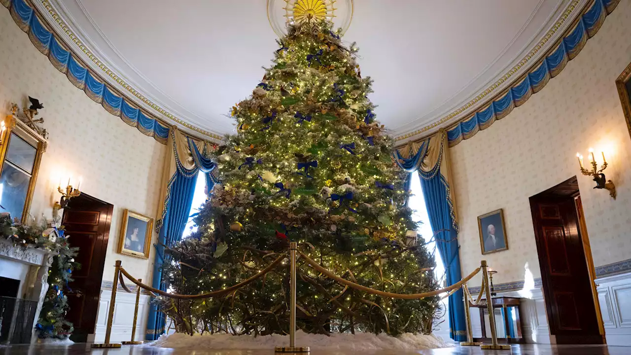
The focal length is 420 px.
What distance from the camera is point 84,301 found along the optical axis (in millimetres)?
8516

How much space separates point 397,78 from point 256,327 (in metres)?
7.19

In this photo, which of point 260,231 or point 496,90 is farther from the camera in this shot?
point 496,90

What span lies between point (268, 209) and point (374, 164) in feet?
5.03

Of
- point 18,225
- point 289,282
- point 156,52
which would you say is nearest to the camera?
point 289,282

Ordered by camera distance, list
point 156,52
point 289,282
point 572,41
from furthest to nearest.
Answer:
1. point 156,52
2. point 572,41
3. point 289,282

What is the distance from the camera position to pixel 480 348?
4.05m

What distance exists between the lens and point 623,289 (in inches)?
229

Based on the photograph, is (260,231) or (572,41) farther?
(572,41)

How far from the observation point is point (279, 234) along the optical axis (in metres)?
4.57

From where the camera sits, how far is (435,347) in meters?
4.48

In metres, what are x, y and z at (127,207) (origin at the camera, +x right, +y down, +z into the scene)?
(-4.21, 0.68, 9.47)

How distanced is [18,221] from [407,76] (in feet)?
26.2

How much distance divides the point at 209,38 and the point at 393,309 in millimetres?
6556

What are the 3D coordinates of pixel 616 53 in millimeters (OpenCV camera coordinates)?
(4420, -1821, 6207)

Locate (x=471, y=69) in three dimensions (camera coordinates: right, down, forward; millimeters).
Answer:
(3484, -2424, 9469)

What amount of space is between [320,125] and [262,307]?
236cm

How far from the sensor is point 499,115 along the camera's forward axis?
9562 mm

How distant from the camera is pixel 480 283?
925 cm

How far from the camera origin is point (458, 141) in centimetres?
1088

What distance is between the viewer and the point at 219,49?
29.2 feet

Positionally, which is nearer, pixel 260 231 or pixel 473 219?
pixel 260 231

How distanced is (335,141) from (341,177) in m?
0.44
